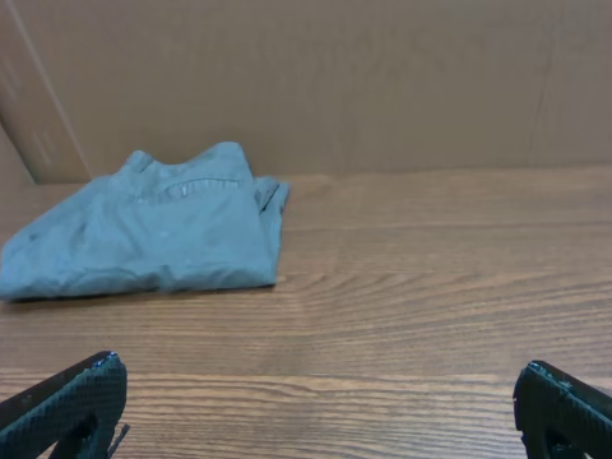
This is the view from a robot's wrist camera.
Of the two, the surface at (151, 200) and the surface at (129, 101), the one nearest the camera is the surface at (151, 200).
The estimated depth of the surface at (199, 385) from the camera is 0.304 m.
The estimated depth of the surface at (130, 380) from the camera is 0.314 m.
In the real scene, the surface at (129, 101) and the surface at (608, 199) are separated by 0.633 m, point to point.
